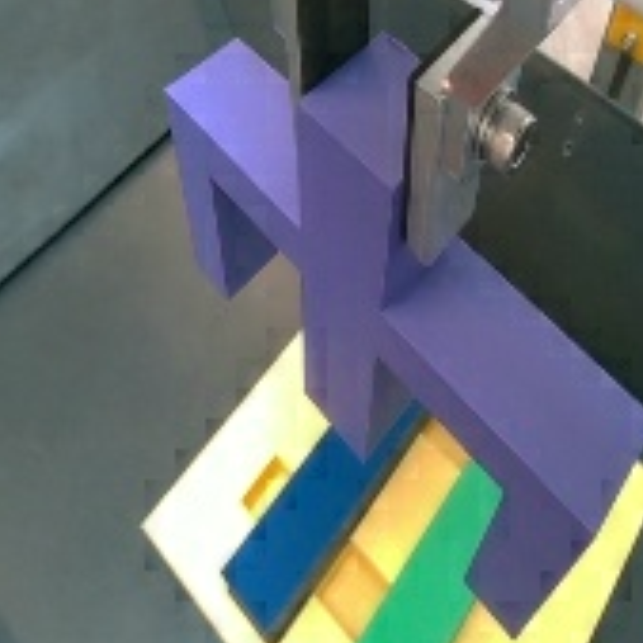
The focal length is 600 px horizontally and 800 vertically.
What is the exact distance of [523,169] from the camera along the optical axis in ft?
1.433

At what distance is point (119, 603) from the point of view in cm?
40.4

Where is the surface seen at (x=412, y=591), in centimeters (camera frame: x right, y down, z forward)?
(4.9, 10.9, 32.1)

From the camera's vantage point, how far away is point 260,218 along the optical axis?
18.7 cm

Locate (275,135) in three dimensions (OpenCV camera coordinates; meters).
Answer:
(-0.014, -0.044, 0.187)

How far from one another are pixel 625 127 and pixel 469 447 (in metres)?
0.292

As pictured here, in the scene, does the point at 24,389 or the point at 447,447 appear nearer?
the point at 447,447

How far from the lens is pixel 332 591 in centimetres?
37.4

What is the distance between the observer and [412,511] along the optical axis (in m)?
0.367

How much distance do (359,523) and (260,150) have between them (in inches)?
8.96

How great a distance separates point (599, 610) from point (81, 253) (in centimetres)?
44.4

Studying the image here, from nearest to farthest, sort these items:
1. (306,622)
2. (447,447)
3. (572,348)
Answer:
(572,348) → (306,622) → (447,447)

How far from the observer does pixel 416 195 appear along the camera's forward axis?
131 millimetres

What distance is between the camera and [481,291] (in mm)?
161

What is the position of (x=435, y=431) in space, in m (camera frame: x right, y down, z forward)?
(0.075, 0.054, 0.391)

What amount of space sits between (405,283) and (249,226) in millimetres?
93

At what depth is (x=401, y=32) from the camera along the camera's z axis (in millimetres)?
453

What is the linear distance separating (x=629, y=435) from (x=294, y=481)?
0.760 feet

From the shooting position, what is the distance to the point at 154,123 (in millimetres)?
562

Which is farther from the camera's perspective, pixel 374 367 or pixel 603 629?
pixel 603 629

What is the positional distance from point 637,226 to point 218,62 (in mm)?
314

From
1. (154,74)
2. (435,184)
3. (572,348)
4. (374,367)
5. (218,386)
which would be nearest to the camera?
(435,184)

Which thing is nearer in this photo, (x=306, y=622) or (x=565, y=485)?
(x=565, y=485)
